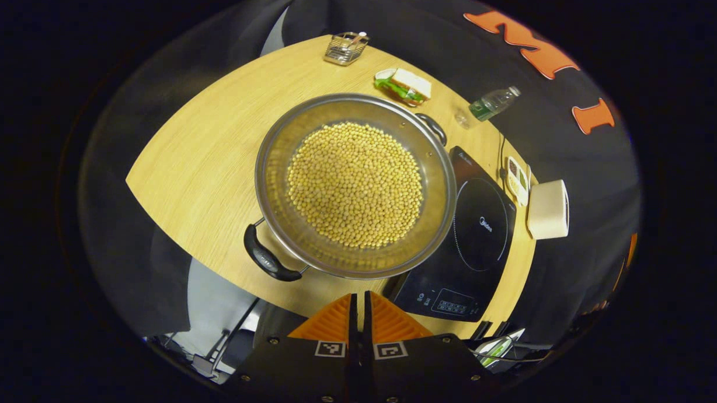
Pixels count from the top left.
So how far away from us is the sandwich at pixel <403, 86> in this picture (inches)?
13.2 inches.

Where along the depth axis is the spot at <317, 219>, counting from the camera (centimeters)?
24.6 centimeters.

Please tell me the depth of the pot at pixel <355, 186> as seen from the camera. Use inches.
10.5 inches.

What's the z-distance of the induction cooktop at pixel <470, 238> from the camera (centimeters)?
27.1 centimeters.

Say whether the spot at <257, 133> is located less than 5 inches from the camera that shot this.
No.

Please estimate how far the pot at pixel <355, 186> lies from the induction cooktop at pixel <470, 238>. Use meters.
0.219 meters.

